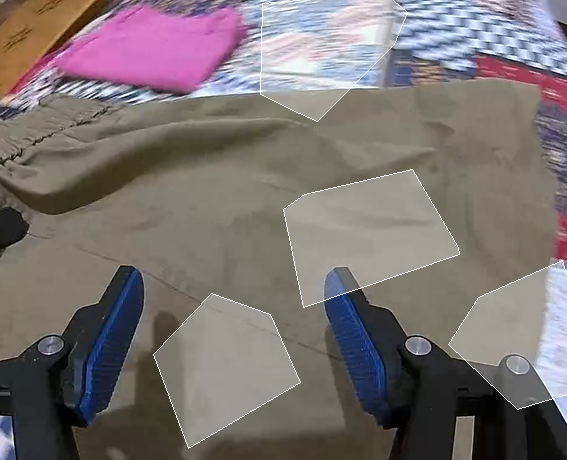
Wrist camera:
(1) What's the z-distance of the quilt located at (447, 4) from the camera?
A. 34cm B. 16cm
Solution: A. 34cm
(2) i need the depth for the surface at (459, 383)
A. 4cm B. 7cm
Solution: B. 7cm
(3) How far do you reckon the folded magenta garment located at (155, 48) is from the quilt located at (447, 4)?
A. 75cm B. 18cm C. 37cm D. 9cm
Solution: C. 37cm
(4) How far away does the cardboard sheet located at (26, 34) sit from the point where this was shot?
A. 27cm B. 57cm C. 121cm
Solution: B. 57cm
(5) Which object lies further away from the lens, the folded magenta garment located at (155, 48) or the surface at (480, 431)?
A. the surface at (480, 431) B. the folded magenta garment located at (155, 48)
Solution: B. the folded magenta garment located at (155, 48)
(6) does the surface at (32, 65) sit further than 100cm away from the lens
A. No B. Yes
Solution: A. No
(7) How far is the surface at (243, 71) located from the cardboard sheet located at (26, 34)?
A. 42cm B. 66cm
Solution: B. 66cm
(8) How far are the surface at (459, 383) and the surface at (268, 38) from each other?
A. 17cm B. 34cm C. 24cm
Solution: B. 34cm
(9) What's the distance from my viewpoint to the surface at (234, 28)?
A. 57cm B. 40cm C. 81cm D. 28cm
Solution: B. 40cm
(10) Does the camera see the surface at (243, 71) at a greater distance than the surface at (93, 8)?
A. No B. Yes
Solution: A. No
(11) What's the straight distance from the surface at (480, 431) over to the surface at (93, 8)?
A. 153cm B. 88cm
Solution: B. 88cm
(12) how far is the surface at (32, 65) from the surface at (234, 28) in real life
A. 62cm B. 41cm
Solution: B. 41cm
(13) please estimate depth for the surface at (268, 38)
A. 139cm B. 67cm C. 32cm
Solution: C. 32cm
